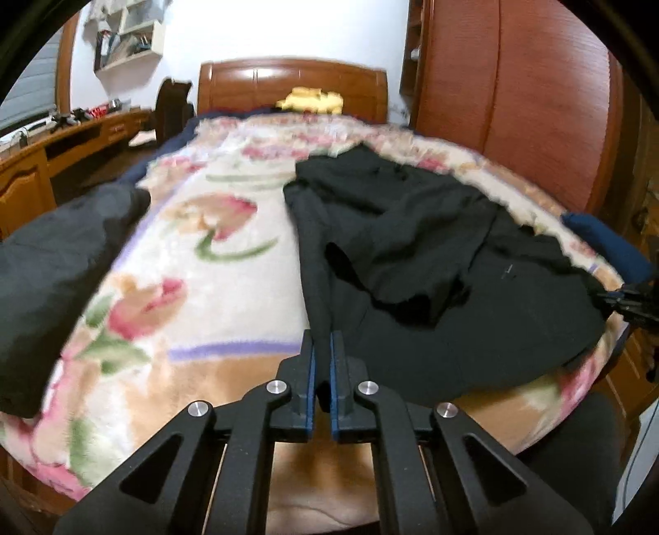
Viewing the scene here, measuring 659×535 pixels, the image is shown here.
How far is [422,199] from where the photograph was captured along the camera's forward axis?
0.351 meters

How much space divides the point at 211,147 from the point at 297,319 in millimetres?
858

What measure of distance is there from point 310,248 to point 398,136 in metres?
1.342

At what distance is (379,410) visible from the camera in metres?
0.066

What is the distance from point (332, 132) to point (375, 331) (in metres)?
1.189

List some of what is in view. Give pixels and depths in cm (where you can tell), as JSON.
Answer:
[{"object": "wooden headboard", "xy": [288, 87], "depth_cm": 142.0}, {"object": "floral bedspread", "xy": [206, 264], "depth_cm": 24.2}, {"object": "slatted wardrobe", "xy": [515, 91]}, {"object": "yellow plush toy", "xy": [311, 99], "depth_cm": 138.2}, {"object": "dark grey garment", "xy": [54, 255]}, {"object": "black coat", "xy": [433, 247], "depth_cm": 25.3}]

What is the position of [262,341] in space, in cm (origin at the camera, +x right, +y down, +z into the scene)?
(-4.1, 4.4, 16.6)

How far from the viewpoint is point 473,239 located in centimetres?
27.8

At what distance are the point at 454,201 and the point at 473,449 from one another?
0.379m

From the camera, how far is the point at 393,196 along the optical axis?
38.1cm

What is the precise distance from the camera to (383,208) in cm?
33.8

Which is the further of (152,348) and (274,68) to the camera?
(274,68)

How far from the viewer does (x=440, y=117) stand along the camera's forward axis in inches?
48.96

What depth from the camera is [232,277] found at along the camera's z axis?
227 millimetres

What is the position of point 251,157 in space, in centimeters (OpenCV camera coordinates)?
(-18.4, -30.8, 58.6)

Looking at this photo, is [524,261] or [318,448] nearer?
[318,448]

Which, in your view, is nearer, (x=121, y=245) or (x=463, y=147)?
(x=121, y=245)

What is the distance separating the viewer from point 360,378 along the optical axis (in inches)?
3.27
